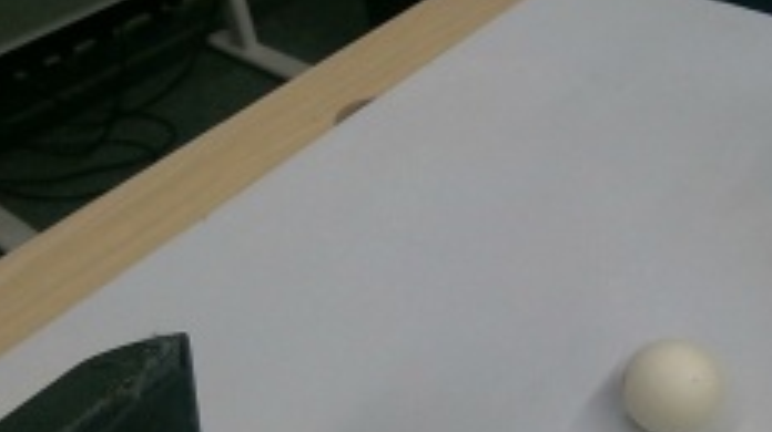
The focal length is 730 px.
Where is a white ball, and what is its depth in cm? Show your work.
Pixel: (673, 383)
Opposite edges: (623, 388), (720, 388)
Span in the image = 720 - 623 = 97 px
True span: about 3.8 cm
Depth = focal length * true span / span in the image = 730 * 3.8 / 97 = 28.6 cm
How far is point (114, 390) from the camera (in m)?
0.072
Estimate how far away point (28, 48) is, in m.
1.836
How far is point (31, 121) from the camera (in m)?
1.756
